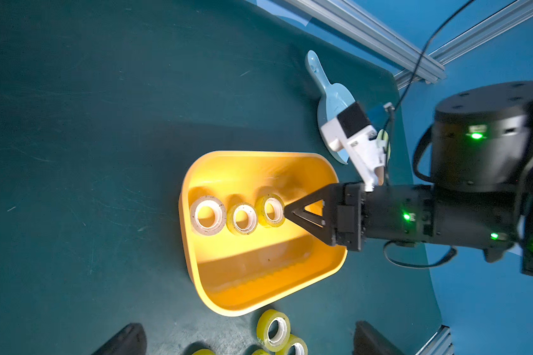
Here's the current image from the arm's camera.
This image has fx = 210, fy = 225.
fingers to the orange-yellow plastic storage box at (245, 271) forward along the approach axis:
16.0 cm
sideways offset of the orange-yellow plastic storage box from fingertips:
left 0.6 cm
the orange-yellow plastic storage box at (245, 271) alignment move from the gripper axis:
left 0.6 cm, then down 12.9 cm
